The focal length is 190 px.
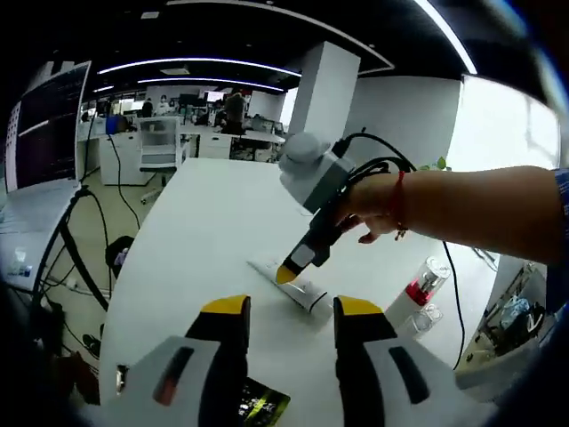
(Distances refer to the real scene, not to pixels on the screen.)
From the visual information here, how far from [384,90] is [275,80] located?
3216 millimetres

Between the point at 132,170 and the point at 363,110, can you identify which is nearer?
the point at 132,170

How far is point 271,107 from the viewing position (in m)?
4.913

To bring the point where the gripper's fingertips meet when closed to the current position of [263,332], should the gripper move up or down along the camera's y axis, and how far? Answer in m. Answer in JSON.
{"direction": "down", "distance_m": 0.117}

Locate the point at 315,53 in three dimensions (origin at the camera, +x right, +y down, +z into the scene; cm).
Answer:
(46.7, -275.3, 234.5)

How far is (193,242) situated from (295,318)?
254mm

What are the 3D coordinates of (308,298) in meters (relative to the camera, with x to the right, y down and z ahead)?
(0.032, 0.131, 0.270)

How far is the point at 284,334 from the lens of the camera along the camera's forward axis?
0.752 ft

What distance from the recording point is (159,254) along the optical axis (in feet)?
0.975

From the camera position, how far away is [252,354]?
0.191m

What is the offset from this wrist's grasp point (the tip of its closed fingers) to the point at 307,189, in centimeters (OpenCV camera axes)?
(2.3, -7.7, 7.7)

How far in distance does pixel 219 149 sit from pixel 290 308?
2.235m

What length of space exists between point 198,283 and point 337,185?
262mm

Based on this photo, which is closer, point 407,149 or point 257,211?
point 257,211

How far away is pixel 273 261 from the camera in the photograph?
1.192 ft

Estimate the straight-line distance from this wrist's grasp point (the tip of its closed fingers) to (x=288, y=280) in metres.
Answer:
0.133

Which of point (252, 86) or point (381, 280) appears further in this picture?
point (252, 86)

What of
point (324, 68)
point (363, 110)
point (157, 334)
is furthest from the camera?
point (363, 110)

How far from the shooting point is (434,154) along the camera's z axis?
200.6 cm

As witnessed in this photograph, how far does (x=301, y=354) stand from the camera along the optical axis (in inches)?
7.98

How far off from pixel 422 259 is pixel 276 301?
0.494m

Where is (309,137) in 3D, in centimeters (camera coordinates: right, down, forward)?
(2.3, -8.1, 18.8)

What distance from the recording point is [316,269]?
0.372 meters

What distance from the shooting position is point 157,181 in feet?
7.124

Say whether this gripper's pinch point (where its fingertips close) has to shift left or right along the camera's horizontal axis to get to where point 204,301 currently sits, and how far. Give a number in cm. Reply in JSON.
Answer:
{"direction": "left", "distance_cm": 12.7}

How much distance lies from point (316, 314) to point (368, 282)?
0.166 meters

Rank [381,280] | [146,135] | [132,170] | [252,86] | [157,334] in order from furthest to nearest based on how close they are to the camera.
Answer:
[252,86] > [132,170] > [146,135] > [381,280] > [157,334]
